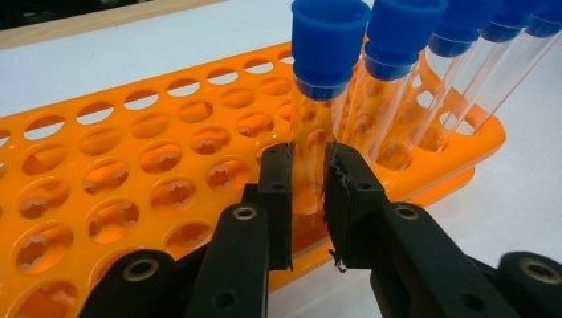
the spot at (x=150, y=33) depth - 28.9 cm
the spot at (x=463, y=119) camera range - 13.4 cm
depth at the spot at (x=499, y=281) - 5.7 cm
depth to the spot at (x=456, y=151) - 12.9 cm
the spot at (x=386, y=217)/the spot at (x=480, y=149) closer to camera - the spot at (x=386, y=217)
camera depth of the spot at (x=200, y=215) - 10.8 cm
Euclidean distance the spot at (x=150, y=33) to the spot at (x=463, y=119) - 28.8 cm
